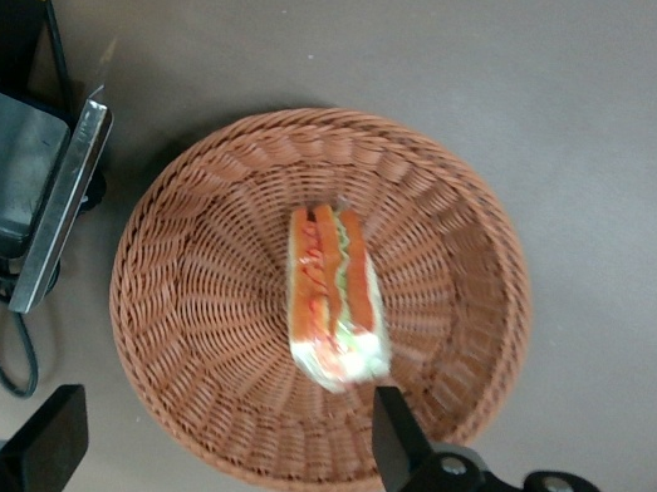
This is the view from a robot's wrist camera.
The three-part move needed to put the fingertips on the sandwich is 5.0 cm to the right, 0.1 cm up and 11.8 cm forward.
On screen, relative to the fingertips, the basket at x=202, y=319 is higher.
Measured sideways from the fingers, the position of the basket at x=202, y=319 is 4.1 cm to the left.
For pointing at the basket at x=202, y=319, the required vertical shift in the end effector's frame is down.
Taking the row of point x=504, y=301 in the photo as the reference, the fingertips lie below it.
